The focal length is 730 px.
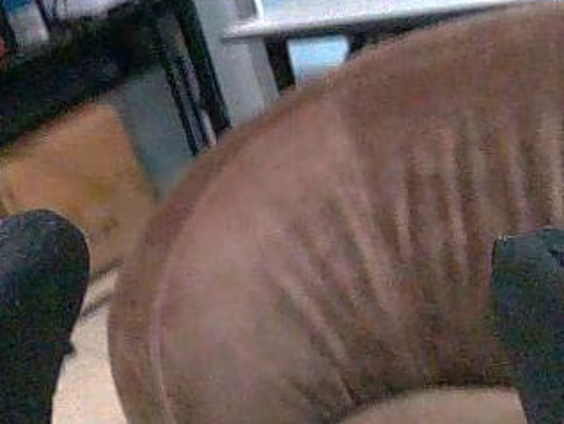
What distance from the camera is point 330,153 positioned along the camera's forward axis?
80.0 cm

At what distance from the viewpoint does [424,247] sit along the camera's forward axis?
2.567 feet

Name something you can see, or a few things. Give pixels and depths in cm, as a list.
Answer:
- brown backrest (437, 183): 77.2 cm

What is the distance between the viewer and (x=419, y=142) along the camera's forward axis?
2.555ft

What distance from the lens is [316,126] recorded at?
2.662ft

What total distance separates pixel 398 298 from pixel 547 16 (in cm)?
33.4

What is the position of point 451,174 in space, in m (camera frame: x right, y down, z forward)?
(0.175, -0.039, 0.766)

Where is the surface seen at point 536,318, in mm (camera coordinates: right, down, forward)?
(30, 13, 89)

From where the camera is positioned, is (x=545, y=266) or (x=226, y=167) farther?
(x=226, y=167)

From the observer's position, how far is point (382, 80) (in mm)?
811

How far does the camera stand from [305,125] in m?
0.815

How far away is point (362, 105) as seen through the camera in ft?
2.648

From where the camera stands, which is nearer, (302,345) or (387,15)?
(302,345)

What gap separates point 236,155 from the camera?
809mm

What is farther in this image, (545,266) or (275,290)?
(275,290)

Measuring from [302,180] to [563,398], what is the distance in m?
0.713

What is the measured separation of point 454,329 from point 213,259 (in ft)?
0.888

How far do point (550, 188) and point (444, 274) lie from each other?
0.138 meters
